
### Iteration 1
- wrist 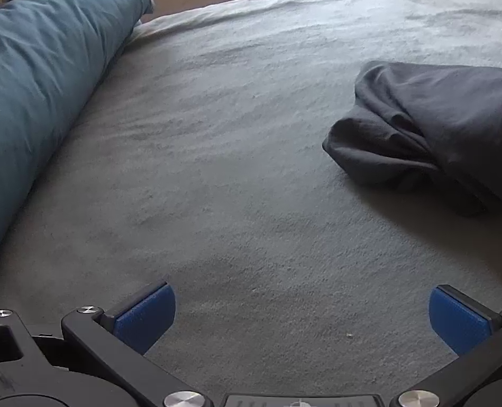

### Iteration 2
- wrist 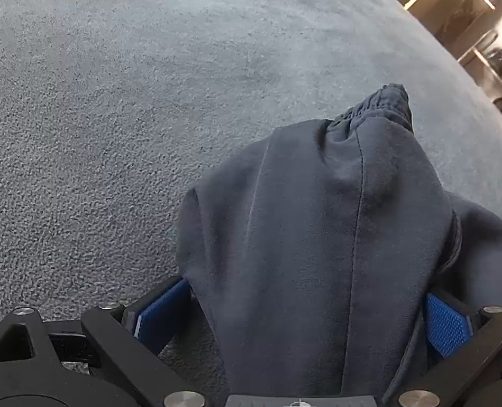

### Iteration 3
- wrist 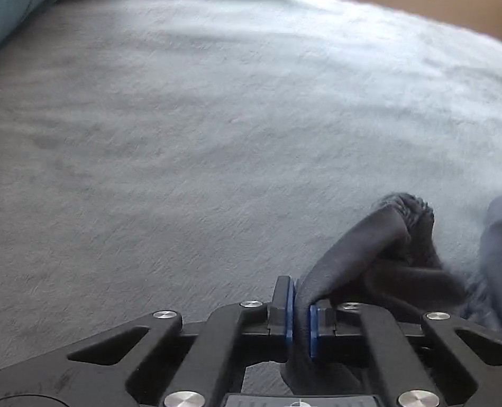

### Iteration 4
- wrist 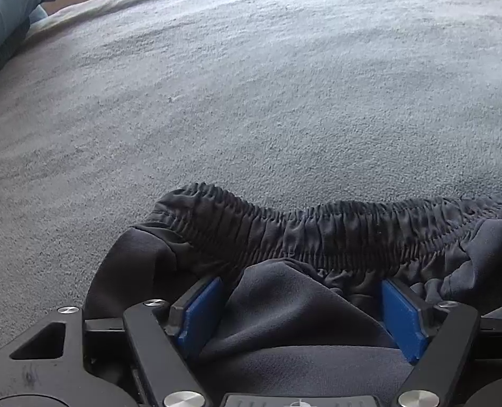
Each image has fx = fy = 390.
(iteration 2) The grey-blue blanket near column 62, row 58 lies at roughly 18 cm from the camera.
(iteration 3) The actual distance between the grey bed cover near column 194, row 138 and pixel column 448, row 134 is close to 25 cm.
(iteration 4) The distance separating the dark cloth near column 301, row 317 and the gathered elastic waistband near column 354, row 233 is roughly 5 cm.
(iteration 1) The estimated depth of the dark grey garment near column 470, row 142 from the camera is 22 cm.
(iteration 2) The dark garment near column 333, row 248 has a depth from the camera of 12 cm.
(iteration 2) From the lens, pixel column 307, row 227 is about 13 cm away.
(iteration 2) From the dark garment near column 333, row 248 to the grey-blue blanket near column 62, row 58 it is 16 cm.
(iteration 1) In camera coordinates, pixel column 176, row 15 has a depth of 76 cm.
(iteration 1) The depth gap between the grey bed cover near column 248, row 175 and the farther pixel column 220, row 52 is 22 cm.
